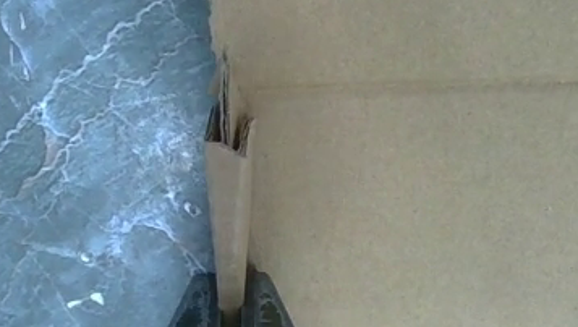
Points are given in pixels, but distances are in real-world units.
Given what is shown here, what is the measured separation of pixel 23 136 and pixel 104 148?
0.69 inches

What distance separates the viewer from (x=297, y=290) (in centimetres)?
15.0

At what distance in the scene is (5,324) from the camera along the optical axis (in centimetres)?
15.8

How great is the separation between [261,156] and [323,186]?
0.014m

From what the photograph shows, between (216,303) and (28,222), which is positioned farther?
(28,222)

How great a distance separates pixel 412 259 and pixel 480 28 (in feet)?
0.158

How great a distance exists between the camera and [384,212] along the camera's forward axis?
5.71 inches

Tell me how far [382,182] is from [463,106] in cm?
2.1

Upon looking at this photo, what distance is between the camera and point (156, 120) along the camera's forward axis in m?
0.144

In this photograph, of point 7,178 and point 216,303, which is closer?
point 216,303

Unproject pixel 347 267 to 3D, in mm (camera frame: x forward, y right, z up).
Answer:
(148, 12, -22)

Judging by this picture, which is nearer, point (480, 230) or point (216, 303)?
point (216, 303)

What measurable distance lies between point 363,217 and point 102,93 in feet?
0.195

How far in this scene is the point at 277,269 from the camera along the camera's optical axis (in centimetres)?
14.9

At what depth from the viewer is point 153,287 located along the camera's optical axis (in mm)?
154

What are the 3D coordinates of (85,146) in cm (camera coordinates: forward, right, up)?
(14.6, -4.3, 0.4)

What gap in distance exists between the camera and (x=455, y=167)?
0.466 ft

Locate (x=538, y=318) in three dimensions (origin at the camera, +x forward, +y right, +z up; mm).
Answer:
(151, 53, -33)

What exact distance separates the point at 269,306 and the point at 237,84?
0.045 m

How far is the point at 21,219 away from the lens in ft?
0.495

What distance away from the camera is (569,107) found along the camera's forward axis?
138 millimetres
